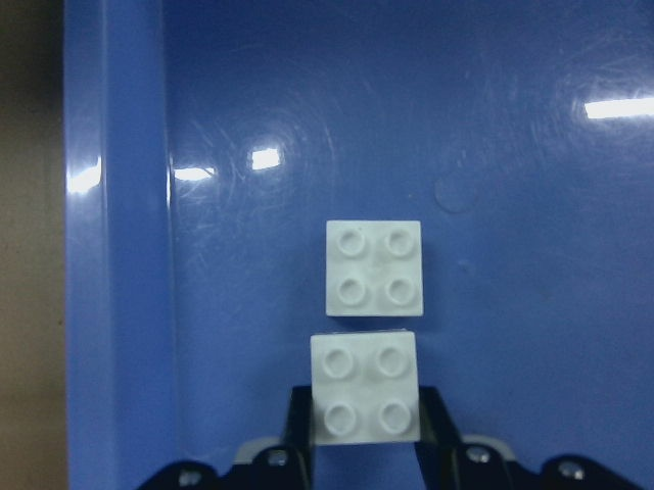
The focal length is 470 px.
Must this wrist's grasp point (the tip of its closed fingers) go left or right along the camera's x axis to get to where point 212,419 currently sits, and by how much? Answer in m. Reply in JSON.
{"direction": "left", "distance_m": 0.053}

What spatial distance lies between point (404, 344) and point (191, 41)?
0.144 m

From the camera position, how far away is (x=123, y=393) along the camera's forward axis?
0.488 ft

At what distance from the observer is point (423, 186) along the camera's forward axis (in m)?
0.180

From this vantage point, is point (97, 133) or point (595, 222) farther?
point (595, 222)

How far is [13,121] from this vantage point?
184 millimetres

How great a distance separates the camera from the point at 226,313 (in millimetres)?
172

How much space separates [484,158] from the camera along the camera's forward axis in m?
0.182

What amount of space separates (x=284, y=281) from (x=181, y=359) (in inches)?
1.82

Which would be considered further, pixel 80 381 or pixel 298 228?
pixel 298 228

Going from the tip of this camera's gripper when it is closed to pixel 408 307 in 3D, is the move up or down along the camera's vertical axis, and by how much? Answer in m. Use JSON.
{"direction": "up", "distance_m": 0.039}

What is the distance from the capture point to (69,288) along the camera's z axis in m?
0.148

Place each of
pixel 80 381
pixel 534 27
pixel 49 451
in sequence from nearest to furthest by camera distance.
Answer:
pixel 80 381
pixel 49 451
pixel 534 27

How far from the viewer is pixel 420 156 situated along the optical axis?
182 millimetres

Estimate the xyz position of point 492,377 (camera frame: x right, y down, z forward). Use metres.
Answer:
(0.057, 0.048, 0.168)

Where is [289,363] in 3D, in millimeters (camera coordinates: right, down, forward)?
(-16, 44, 169)

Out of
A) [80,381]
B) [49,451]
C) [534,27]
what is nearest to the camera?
[80,381]

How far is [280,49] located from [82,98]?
76 mm

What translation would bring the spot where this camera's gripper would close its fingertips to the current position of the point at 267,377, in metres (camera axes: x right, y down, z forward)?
(-0.034, -0.012, 0.009)

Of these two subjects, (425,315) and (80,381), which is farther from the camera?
(425,315)

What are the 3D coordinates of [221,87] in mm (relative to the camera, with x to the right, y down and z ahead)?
(-44, -61, 187)

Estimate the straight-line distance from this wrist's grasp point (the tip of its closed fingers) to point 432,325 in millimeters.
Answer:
41

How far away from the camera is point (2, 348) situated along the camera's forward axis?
0.557ft

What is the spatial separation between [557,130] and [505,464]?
13.0cm

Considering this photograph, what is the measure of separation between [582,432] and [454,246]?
79 mm

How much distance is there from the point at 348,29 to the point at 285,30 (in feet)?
0.084

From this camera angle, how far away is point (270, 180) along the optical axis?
180 mm
